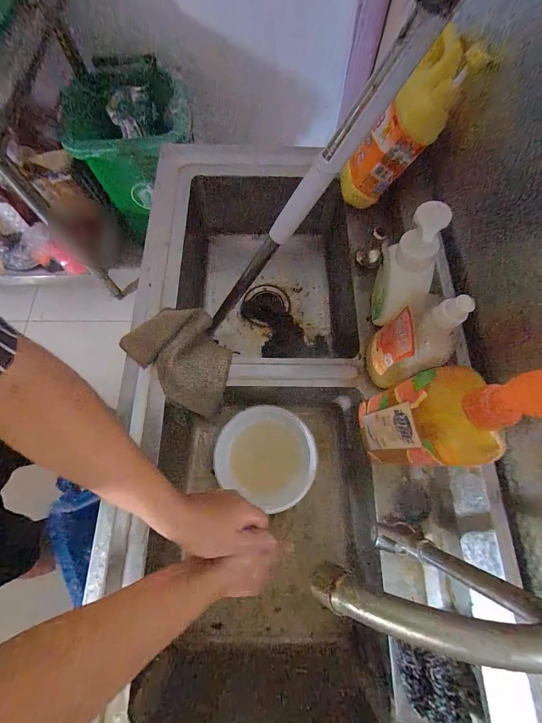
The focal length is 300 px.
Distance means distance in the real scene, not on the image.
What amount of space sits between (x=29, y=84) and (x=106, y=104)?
226mm

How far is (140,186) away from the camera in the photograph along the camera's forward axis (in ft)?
3.485

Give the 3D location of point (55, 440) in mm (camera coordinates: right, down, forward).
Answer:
(-214, 79, 293)

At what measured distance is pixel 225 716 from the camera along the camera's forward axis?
343 millimetres

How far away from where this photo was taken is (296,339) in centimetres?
68.1

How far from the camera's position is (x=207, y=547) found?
1.085ft

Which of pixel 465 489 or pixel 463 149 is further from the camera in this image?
pixel 463 149

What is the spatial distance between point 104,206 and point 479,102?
123.5cm

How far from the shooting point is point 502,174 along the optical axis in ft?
1.502

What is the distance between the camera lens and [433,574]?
38.2 cm

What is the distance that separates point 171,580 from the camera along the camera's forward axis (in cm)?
31.5

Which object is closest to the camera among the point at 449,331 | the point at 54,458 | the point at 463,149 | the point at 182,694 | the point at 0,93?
the point at 54,458

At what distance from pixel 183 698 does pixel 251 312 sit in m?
0.632

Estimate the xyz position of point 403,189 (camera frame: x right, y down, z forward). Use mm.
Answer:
(234, -303, 521)

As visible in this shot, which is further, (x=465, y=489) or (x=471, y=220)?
(x=471, y=220)

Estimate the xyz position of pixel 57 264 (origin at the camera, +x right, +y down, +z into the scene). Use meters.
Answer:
(-0.804, -0.364, 1.110)

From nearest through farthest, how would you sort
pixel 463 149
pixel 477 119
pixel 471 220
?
pixel 477 119 < pixel 463 149 < pixel 471 220

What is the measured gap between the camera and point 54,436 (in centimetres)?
29.2

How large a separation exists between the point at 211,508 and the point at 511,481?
1.115ft

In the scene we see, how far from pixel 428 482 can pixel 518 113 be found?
506 millimetres

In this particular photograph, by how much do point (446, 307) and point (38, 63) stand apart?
4.291 feet

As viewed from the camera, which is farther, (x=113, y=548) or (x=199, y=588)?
(x=113, y=548)

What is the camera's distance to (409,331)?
1.206 feet
